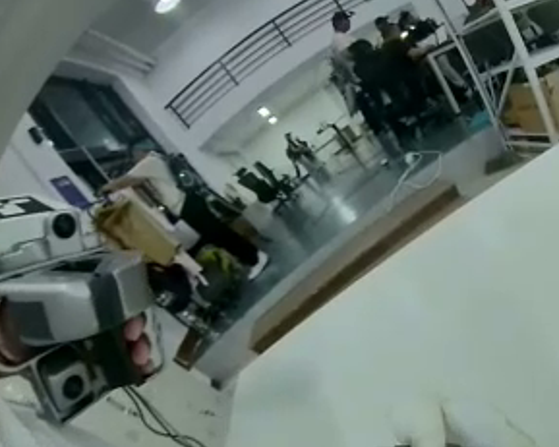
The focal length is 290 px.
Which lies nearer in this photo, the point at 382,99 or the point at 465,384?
the point at 465,384

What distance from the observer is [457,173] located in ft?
6.458

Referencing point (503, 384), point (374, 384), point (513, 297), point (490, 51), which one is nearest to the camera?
point (503, 384)

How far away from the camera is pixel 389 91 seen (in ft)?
10.020

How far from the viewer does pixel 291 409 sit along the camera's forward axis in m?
0.192

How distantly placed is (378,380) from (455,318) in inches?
2.33

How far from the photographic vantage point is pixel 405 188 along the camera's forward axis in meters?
2.102

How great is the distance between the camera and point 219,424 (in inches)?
79.37

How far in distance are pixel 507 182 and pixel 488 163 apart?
229.0 cm

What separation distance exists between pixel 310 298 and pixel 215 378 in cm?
126.0

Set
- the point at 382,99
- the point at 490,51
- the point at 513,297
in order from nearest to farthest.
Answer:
the point at 513,297
the point at 490,51
the point at 382,99

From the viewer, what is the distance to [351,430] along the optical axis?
0.133 metres

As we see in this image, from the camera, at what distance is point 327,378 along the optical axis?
0.607ft

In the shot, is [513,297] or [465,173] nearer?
[513,297]

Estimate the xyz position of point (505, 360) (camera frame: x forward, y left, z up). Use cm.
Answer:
(9.1, -9.4, -5.8)

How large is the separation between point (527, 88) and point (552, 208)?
6.404ft

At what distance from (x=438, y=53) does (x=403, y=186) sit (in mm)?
1804

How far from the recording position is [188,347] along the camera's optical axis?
2.676 meters

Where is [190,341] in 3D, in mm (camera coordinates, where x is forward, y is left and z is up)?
(2703, 858, -996)

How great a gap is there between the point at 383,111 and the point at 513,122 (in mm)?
1558

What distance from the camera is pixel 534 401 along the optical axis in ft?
0.217

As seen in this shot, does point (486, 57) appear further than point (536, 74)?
Yes

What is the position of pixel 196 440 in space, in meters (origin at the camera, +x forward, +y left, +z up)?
(1.846, 0.717, -1.408)
